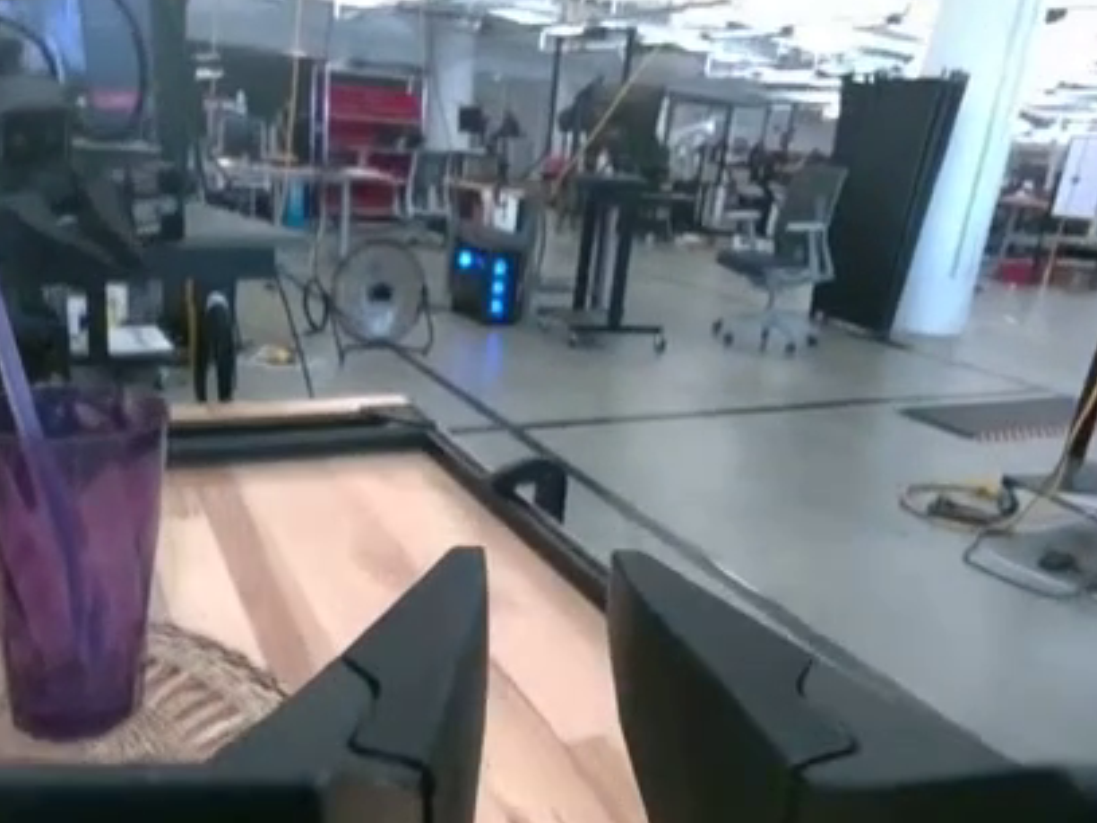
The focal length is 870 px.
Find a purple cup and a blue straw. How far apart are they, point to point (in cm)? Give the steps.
Purple cup: pixel (73, 630), depth ≈ 38.7 cm
Blue straw: pixel (68, 541), depth ≈ 36.9 cm
Difference in the image plane ≈ 4.2 cm
Depth difference = 38.7 − 36.9 = 1.8 cm
Straight-line distance = √(difference in the image plane² + depth difference²) = √(4.2² + 1.8²) = 4.6 cm
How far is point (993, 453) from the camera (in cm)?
384.8
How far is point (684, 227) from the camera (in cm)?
602.6
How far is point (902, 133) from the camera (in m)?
5.224
